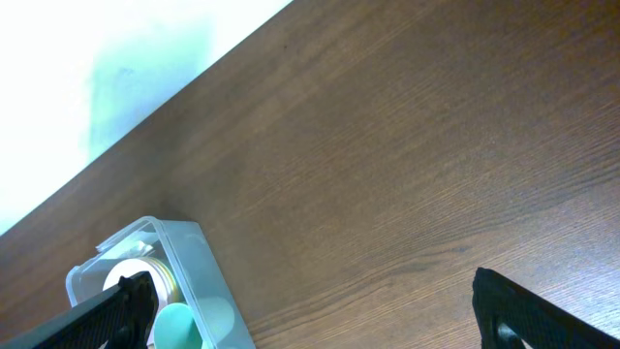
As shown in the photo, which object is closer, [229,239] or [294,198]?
[294,198]

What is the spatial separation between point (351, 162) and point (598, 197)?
0.266 meters

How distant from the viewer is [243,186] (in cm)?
47.3

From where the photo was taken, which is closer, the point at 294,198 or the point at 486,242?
the point at 486,242

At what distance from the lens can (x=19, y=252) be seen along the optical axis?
0.636 metres

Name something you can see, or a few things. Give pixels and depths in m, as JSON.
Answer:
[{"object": "container", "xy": [189, 257], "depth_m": 0.430}, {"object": "white wall", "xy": [97, 67], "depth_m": 0.427}]

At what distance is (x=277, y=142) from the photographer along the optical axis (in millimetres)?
461

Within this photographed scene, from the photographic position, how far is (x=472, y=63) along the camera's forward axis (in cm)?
38.2

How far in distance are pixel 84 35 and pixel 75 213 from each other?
366 millimetres

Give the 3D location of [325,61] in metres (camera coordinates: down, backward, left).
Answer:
(-0.160, -0.449, -0.026)

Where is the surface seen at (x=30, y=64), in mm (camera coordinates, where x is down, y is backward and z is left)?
(-134, -384, 341)

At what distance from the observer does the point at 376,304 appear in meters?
0.391

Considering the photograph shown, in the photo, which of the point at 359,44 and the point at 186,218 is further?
the point at 186,218

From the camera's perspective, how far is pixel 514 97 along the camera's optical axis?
14.24 inches

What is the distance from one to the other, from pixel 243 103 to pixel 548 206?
0.418 m

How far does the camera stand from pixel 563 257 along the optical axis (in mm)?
330

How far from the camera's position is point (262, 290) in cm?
44.5

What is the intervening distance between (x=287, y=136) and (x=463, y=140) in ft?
0.760
